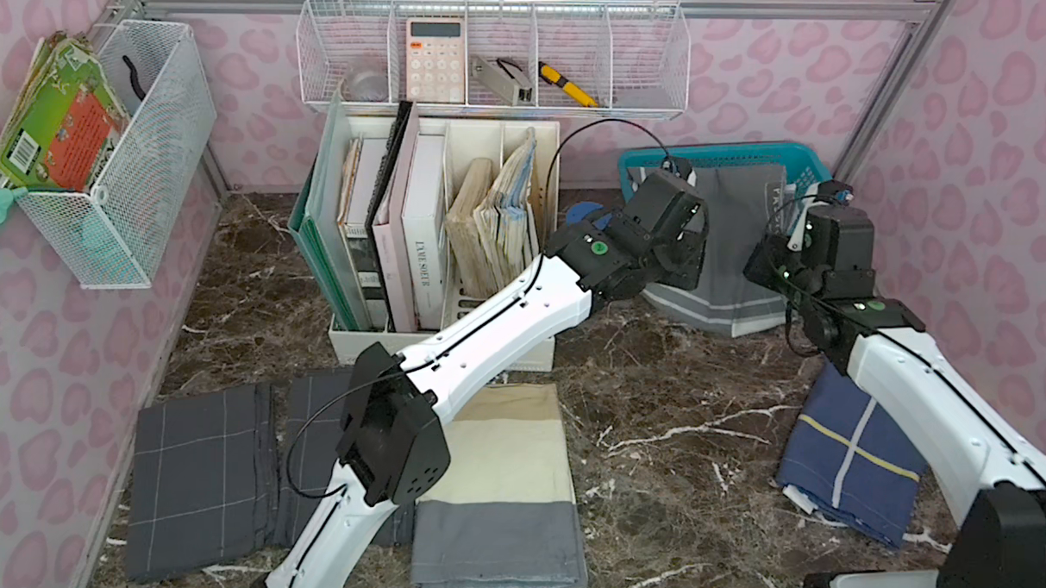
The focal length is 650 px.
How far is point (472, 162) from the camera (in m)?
0.99
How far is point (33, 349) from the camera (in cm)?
78.6
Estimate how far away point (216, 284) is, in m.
1.10
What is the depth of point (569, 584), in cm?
78.4
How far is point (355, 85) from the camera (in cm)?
95.6
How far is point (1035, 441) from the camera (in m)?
0.84
